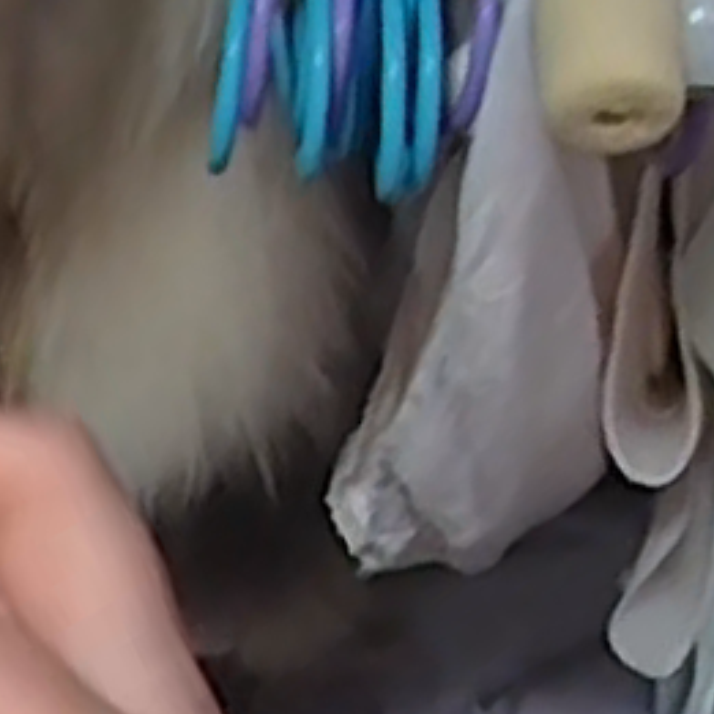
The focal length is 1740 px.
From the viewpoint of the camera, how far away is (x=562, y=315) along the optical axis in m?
0.34

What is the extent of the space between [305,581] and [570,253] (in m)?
0.23

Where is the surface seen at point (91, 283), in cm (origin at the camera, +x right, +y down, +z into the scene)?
(-5.7, -1.6, 37.1)

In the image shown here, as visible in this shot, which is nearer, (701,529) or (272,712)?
(701,529)

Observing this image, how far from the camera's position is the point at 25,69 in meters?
0.32

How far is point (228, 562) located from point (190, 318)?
0.570 feet

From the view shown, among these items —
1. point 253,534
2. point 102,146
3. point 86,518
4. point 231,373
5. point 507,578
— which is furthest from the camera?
point 507,578

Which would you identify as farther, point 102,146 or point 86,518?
point 102,146

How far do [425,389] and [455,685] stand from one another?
0.48 metres

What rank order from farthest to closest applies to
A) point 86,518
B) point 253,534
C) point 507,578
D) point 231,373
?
point 507,578 > point 253,534 > point 231,373 > point 86,518

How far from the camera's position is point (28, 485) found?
21.9 cm

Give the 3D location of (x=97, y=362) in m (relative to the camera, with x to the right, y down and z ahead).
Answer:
(-0.058, 0.001, 0.383)

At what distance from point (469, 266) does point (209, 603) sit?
259 millimetres

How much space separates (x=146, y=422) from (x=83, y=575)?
173mm

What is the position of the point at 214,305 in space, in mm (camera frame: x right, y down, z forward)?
(-31, -11, 380)

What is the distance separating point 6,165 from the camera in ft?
1.07

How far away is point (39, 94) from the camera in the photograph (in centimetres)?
32.4

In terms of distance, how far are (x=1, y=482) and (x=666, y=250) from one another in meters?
0.20

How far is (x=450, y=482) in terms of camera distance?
0.38 metres

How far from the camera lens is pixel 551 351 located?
345 millimetres

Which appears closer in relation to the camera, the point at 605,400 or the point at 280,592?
the point at 605,400

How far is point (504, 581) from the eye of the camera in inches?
31.47

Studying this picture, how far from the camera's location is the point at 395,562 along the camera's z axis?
1.437ft
